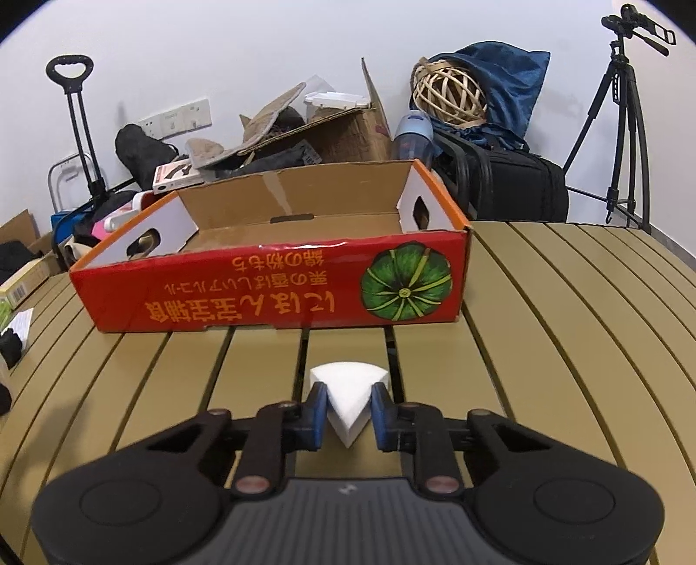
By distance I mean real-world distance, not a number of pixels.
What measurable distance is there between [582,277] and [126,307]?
0.422 metres

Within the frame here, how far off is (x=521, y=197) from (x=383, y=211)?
0.328 m

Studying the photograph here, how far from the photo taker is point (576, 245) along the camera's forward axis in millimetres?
317

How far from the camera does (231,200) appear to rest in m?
0.398

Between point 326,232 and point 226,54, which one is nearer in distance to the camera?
point 326,232

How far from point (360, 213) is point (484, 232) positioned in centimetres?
15.8

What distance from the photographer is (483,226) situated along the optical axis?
0.365 metres

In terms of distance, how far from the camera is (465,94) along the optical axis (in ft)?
1.965

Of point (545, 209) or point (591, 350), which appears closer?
point (591, 350)

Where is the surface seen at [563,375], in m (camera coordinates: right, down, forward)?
(0.138, 0.040, 0.173)

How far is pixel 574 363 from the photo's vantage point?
7.06 inches

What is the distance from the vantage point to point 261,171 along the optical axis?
0.412m

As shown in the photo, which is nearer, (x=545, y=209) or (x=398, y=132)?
(x=398, y=132)

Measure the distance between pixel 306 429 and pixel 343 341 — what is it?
12.9 cm

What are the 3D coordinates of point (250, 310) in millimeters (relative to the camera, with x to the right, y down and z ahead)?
(-71, -2, 222)

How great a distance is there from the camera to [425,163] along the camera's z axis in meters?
0.481

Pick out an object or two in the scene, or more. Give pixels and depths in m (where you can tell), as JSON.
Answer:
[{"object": "white foam wedge", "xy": [348, 387], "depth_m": 0.144}, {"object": "tripod", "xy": [622, 144]}]

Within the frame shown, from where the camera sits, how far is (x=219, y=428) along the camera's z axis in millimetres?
78
